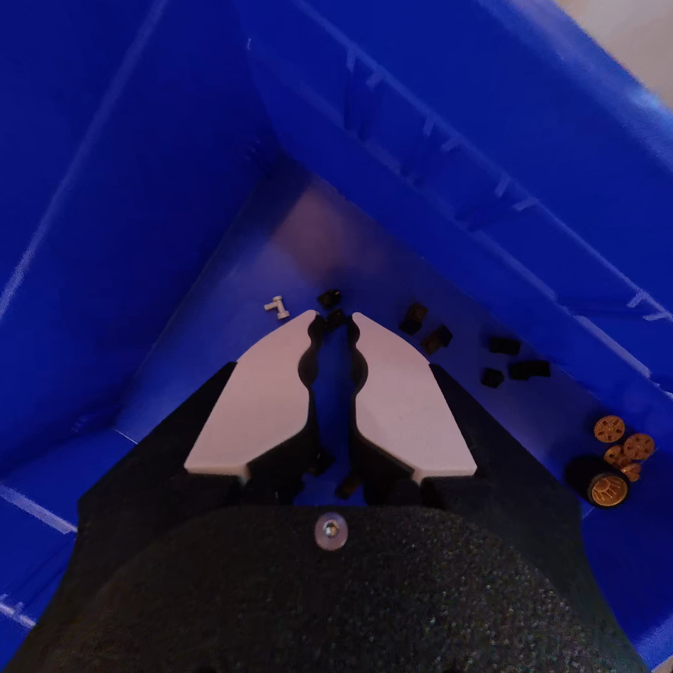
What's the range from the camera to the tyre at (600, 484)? Roughly 154 mm.
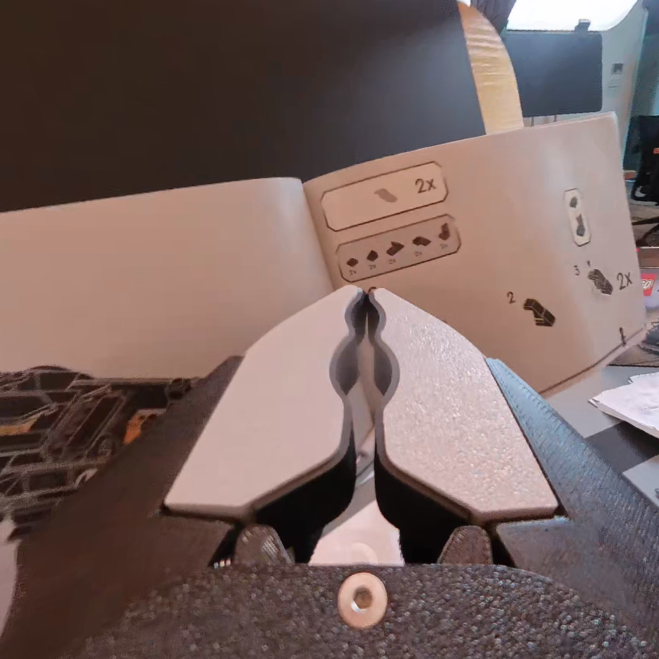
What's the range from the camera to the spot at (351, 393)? Roughly 169 mm.
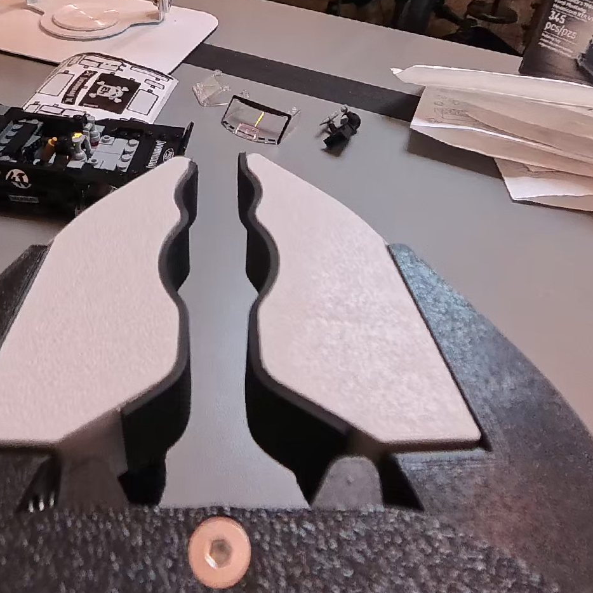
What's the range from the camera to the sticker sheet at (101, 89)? Roughly 337 mm.
